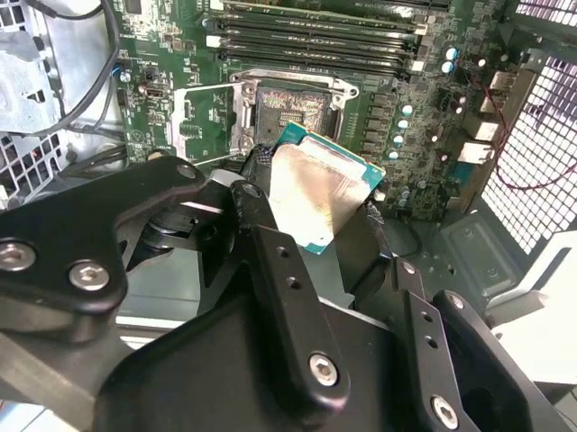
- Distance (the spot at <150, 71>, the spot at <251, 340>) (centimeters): 26.6
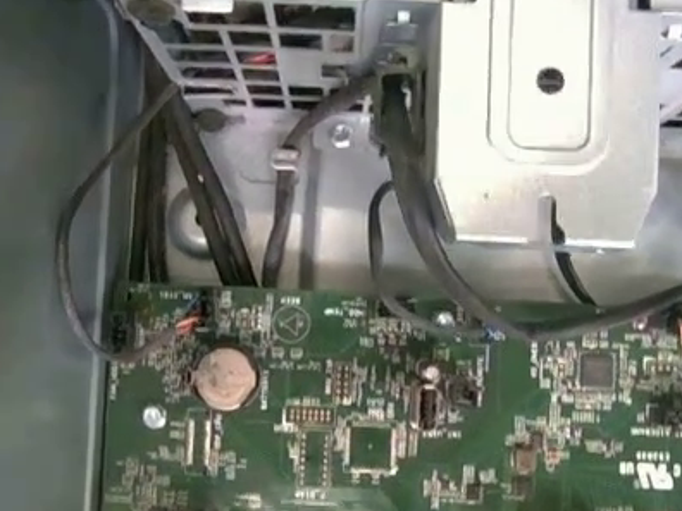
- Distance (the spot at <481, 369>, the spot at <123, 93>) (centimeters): 15.1
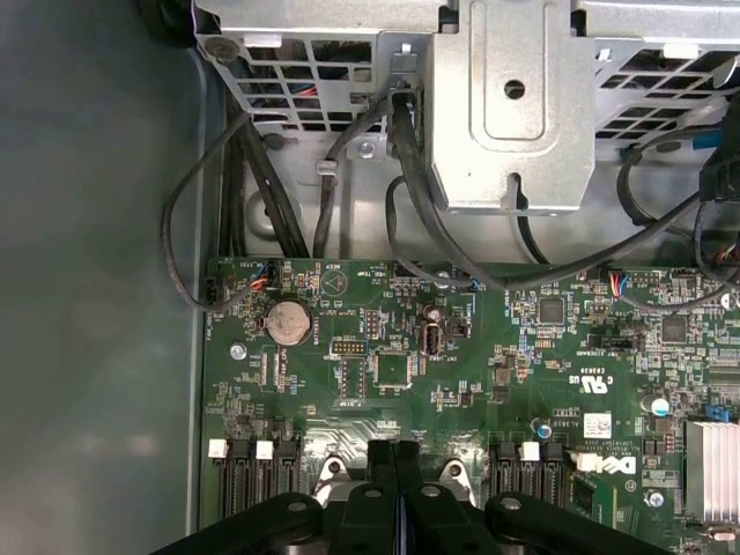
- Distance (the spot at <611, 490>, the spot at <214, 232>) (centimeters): 20.7
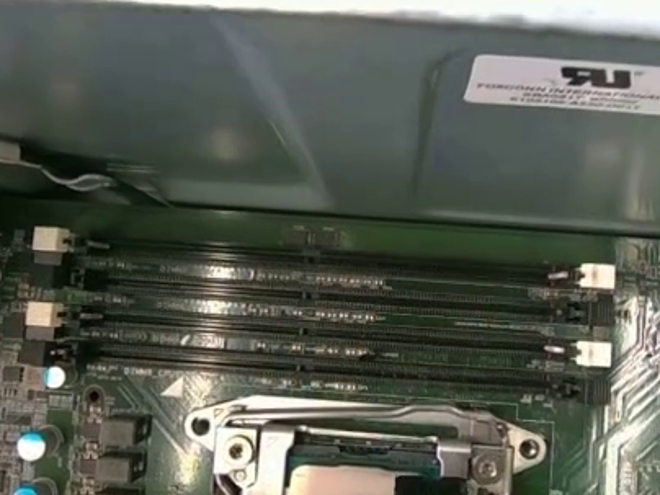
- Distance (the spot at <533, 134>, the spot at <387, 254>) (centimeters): 9.0
